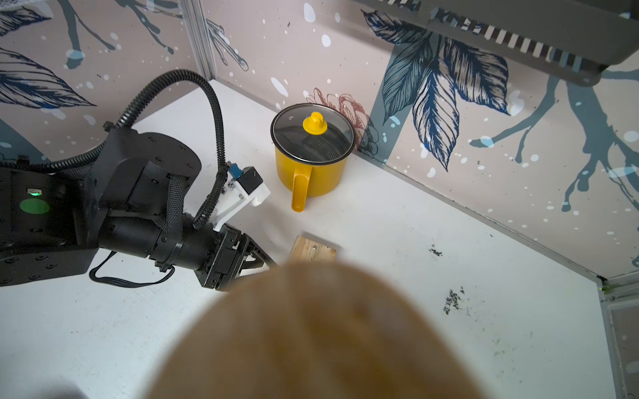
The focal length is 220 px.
- the spot at pixel (391, 179) further from lens than the spot at pixel (169, 299)
- yes
- Is the camera more than 30 inches away from the spot at pixel (111, 302)?
- no
- How far does the spot at pixel (351, 251) lie from the point of view of this shot? Answer in inches. No need to be exact. Spell it out.
- eighteen inches
- What is the direct line distance between the spot at pixel (351, 251) and the spot at pixel (534, 187)? Answer in inches. No need to be exact. Spell it out.
- sixteen inches
- Compute the depth of the spot at pixel (133, 80) in camera coordinates. Answer in inches. No need to be exact. Spell it out.
- twenty-three inches
